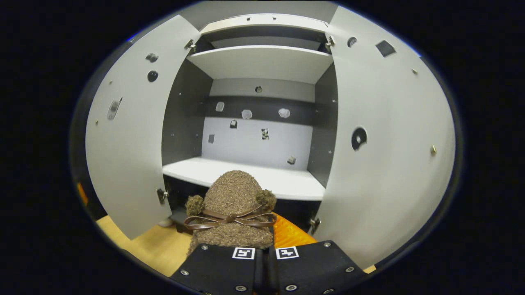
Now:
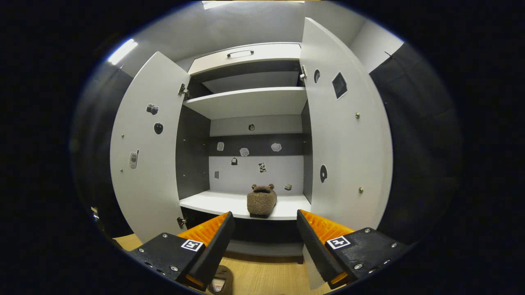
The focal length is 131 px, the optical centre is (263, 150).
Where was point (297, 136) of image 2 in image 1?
[308, 105]
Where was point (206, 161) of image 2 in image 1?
[200, 122]
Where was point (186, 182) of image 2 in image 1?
[173, 145]
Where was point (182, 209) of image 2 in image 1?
[164, 177]
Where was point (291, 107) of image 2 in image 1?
[307, 74]
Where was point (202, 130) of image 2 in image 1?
[201, 87]
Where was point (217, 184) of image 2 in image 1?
[211, 149]
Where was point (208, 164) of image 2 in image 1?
[202, 126]
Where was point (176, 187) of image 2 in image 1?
[160, 149]
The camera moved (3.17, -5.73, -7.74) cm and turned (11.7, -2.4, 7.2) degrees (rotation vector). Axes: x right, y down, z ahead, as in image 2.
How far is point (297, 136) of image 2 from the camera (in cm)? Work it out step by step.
Match in image 1: (308, 105)
Lens distortion: too large to triangulate
Estimated depth ≈ 63.2 cm
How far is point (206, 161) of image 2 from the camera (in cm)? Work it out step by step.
Match in image 1: (200, 122)
Lens distortion: too large to triangulate
Estimated depth ≈ 64.4 cm
